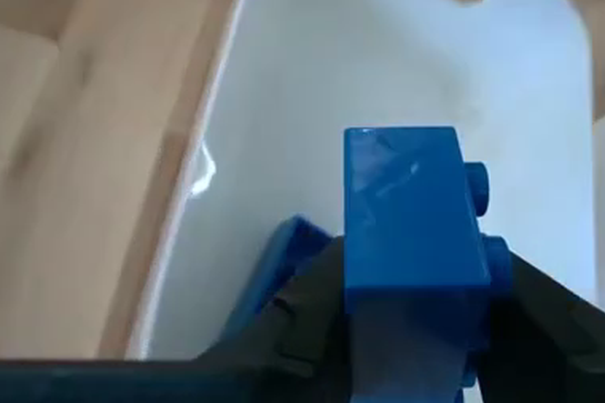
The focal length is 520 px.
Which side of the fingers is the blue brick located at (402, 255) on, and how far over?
left by 5 mm
